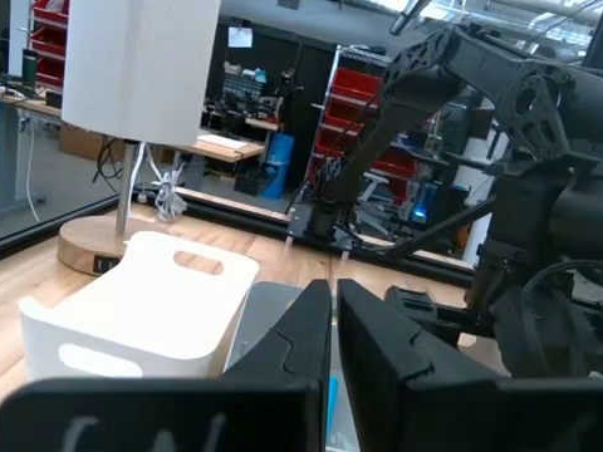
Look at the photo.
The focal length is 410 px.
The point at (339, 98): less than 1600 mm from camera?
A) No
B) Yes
A)
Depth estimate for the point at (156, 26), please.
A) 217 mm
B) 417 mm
B)
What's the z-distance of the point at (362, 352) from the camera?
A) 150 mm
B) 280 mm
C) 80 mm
C)
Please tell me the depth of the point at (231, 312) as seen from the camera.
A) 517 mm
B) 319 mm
B)
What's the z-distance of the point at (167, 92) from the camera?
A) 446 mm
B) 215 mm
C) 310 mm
A)
